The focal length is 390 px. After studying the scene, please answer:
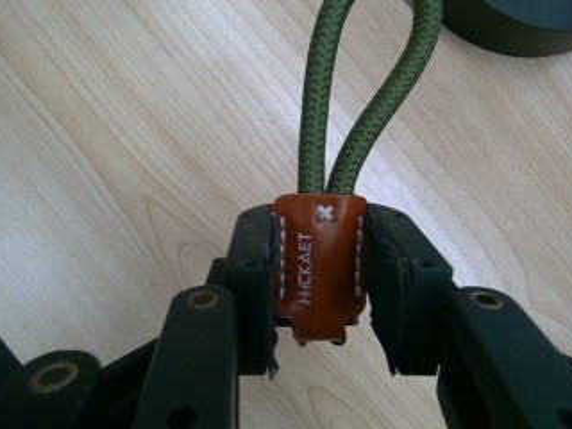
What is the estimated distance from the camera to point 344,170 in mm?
97

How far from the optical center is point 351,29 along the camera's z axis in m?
0.210

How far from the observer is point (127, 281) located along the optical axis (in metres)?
0.198

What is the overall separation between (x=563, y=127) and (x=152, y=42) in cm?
22.9

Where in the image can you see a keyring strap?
(320, 269)

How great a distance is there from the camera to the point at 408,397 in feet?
0.669

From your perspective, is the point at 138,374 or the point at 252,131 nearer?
the point at 138,374

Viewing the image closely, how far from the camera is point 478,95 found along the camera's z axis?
8.35 inches

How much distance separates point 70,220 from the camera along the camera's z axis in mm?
198

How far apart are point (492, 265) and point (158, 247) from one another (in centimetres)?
17.8

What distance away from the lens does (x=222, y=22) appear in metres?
0.207

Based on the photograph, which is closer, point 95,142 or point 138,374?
point 138,374

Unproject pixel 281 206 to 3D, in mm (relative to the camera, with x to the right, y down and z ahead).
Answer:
(-1, -2, 95)

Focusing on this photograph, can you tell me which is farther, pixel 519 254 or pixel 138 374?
pixel 519 254

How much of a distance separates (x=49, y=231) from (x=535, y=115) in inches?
10.52

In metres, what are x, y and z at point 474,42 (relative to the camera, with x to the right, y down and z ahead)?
(0.103, -0.094, 0.211)

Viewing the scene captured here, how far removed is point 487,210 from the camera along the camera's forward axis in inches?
8.26

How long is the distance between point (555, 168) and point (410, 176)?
0.270 ft
